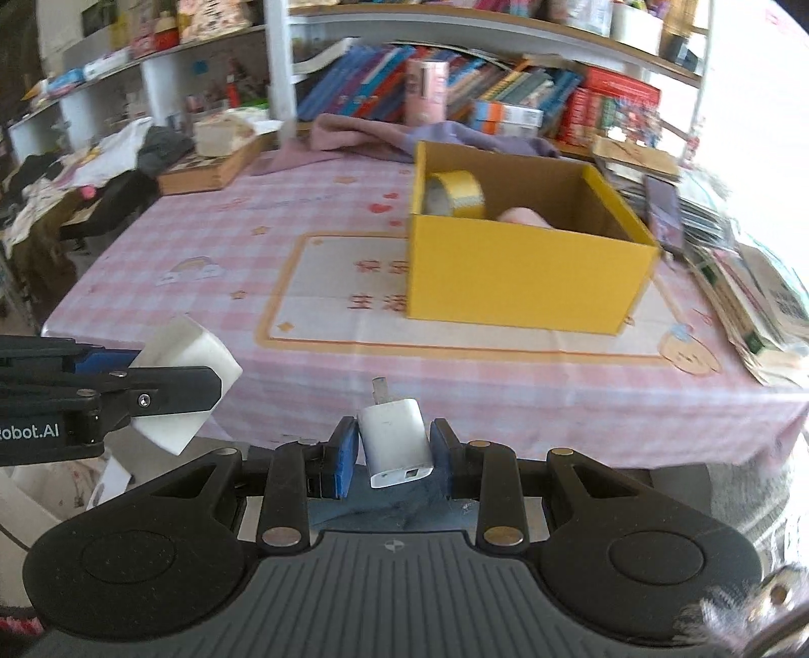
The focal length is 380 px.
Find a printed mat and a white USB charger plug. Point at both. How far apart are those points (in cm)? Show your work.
Printed mat: pixel (329, 324), depth ≈ 37.2 cm
White USB charger plug: pixel (395, 443), depth ≈ 12.7 cm
Difference in the image plane ≈ 7.9 cm
Depth difference = 37.2 - 12.7 = 24.5 cm
Straight-line distance = √(difference in the image plane² + depth difference²) = √(7.9² + 24.5²) = 25.7 cm
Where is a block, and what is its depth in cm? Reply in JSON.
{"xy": [179, 430], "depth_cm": 13.6}
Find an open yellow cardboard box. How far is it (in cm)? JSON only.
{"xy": [521, 284], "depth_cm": 33.0}
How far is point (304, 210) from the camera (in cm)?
53.7
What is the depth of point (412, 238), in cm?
30.8
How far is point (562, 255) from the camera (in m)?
0.30
